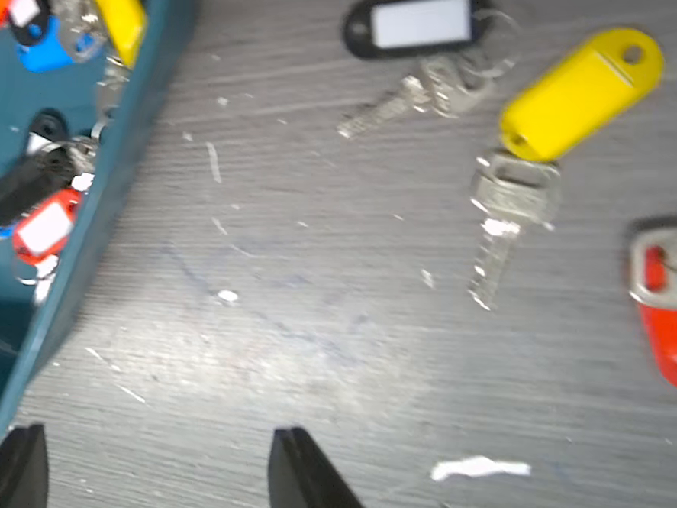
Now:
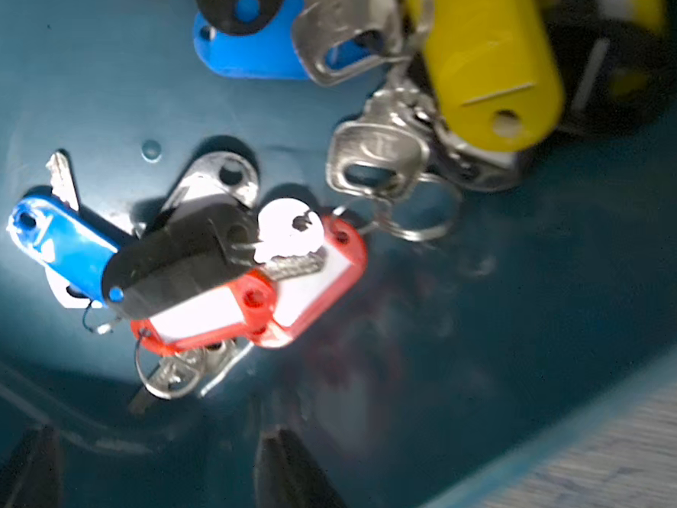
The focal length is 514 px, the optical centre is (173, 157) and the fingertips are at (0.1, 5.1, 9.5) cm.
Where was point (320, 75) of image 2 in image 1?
[77, 58]
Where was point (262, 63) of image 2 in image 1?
[51, 59]
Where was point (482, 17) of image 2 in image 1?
out of view
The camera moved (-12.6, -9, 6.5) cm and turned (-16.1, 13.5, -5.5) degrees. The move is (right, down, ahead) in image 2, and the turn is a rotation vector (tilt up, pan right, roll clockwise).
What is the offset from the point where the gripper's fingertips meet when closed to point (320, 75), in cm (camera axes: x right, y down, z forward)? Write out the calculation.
Same point in image 1: (77, 58)
Lens distortion: small
With the camera's turn undone = (77, 58) rotated by (16.1, -13.5, 5.5) degrees = (-56, -138)
Shift in x = -56 − 320 = -376 px
Pixels from centre = -56 − 173 = -229 px
Depth = (focal length × move right − pixels from centre × move ahead) / shift = (514 × (-12.6) − (-229) × 6.5) / (-376) = (-6476.4 − (-1488.5)) / (-376) = -4987.9 / (-376) = 13.3 cm
Right of the camera = (x − centre x) × depth / focal length = (320 − 173) × 13.3 / 514 = 3.8 cm
Down from the camera = (y − centre y) × depth / focal length = (75 − 157) × 13.3 / 514 = -2.1 cm
From the fingertips = (right, down, depth) − fingertips = (3.8, -2.1, 13.3) − (0.1, 5.1, 9.5) = (3.7, -7.2, 3.8) cm
If I closed now, would that point be between the fingertips? no
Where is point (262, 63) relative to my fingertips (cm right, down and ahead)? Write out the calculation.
Same point in image 1: (51, 59)
Lens distortion: small
With the camera's turn undone = (51, 59) rotated by (16.1, -13.5, 5.5) degrees = (-90, -143)
Shift in x = -90 − 262 = -352 px
Pixels from centre = -90 − 173 = -263 px
Depth = (focal length × move right − pixels from centre × move ahead) / shift = (514 × (-12.6) − (-263) × 6.5) / (-352) = (-6476.4 − (-1709.5)) / (-352) = -4766.9 / (-352) = 13.5 cm
Right of the camera ≈ 2.4 cm
Down from the camera ≈ -2.3 cm
From the fingertips = (right, down, depth) − fingertips = (2.4, -2.3, 13.5) − (0.1, 5.1, 9.5) = (2.3, -7.4, 4.0) cm
If I closed now, would that point be between the fingertips? no
